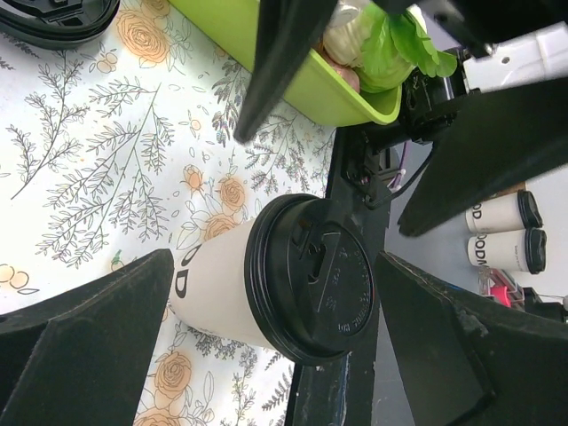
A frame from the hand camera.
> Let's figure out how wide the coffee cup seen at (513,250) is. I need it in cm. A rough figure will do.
7 cm.
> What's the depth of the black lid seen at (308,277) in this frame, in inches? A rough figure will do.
7 in.
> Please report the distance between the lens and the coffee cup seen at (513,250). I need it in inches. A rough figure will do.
26 in.
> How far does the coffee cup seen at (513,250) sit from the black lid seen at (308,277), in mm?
646 mm.
